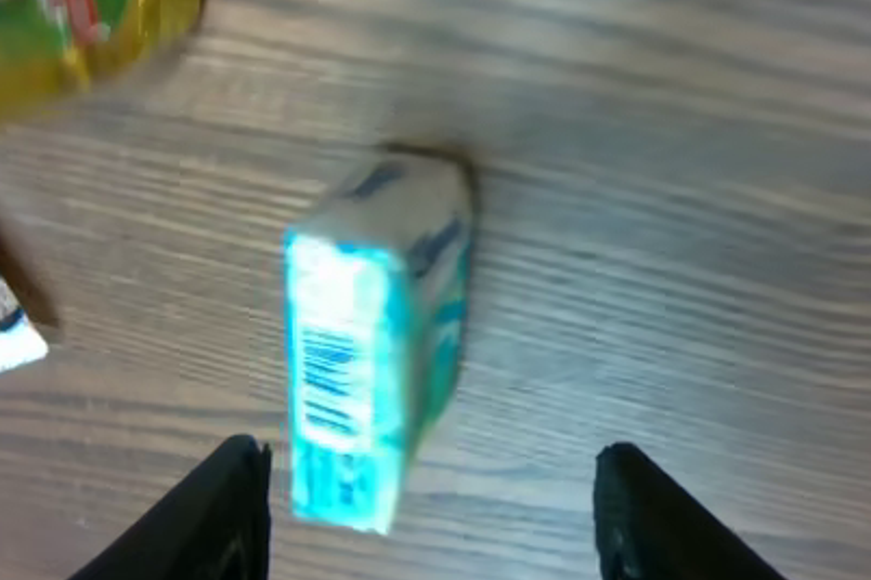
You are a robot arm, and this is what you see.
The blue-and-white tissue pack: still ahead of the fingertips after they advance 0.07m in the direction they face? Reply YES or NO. NO.
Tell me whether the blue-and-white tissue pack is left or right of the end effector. Horizontally, the blue-and-white tissue pack is offset from the gripper to the left.
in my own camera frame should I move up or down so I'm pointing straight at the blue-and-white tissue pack For pointing at the blue-and-white tissue pack, the required shift in the wrist image is up.
